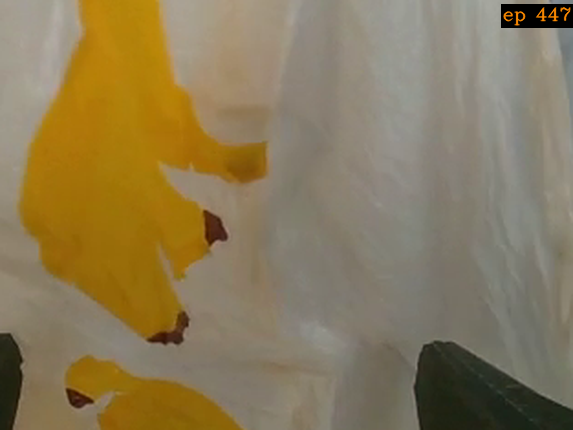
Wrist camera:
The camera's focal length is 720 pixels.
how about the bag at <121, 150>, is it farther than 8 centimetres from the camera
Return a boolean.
true
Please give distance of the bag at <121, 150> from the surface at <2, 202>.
3.1 centimetres
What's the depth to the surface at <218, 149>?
17.6 centimetres
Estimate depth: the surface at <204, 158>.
17.5 centimetres
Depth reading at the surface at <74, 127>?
16.8 centimetres
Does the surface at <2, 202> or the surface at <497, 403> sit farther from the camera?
the surface at <2, 202>
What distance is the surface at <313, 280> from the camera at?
18.1 centimetres
